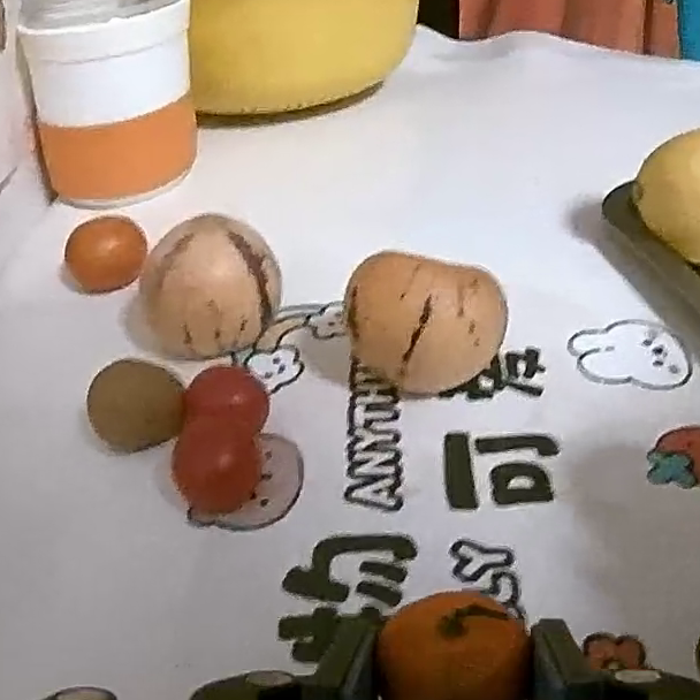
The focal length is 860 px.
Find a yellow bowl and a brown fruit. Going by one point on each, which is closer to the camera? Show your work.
Yellow bowl: at (305, 18), depth ≈ 40.0 cm
Brown fruit: at (131, 402), depth ≈ 22.9 cm
Compare the depths: 22.9 < 40.0
Answer: brown fruit
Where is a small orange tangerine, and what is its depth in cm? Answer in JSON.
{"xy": [453, 661], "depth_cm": 13.8}
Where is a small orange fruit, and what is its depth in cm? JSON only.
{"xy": [103, 250], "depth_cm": 30.4}
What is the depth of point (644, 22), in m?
0.81
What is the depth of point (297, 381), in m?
0.27
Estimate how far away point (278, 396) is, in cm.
26.0
